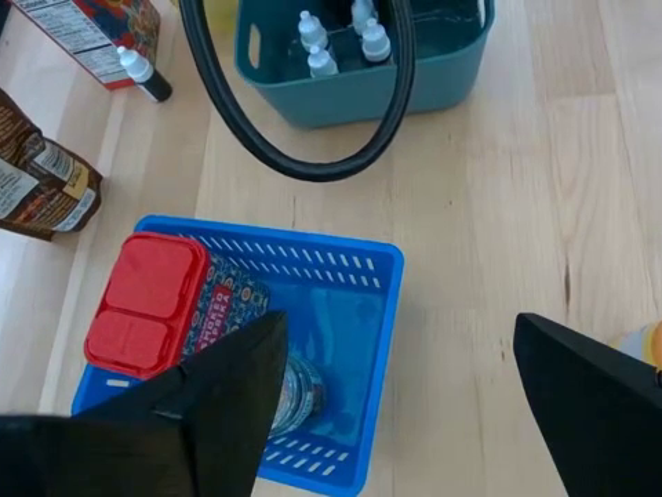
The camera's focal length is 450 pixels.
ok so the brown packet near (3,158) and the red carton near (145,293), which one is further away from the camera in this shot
the brown packet
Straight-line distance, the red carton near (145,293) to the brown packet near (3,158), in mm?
approximately 155 mm
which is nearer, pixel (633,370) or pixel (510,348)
pixel (633,370)
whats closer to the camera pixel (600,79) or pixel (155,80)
pixel (600,79)
